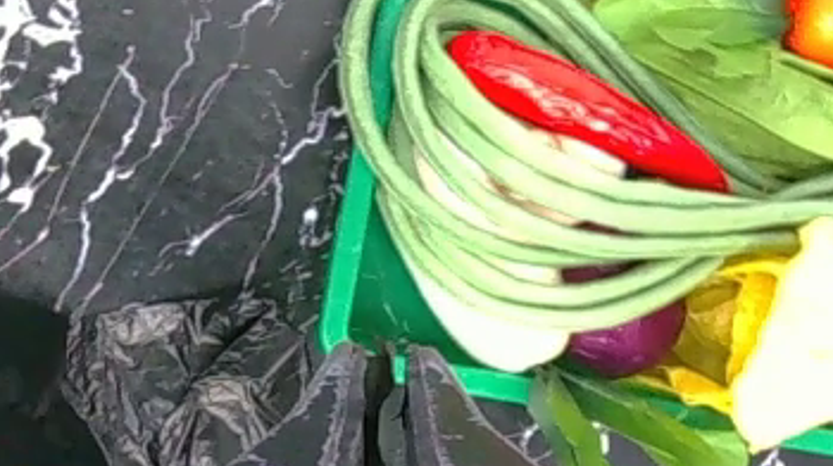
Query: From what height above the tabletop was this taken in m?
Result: roughly 0.447 m
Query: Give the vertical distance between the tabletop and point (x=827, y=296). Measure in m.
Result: roughly 0.125 m
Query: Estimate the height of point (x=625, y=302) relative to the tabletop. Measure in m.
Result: roughly 0.087 m
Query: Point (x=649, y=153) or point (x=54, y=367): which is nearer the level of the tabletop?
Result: point (x=54, y=367)
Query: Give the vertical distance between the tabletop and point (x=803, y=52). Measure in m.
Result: roughly 0.066 m
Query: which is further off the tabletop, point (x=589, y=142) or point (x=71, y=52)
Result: point (x=589, y=142)
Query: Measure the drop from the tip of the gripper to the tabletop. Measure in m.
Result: roughly 0.301 m
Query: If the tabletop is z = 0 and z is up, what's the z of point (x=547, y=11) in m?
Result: roughly 0.046 m
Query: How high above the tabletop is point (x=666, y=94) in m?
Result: roughly 0.046 m
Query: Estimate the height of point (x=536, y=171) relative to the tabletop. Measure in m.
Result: roughly 0.096 m
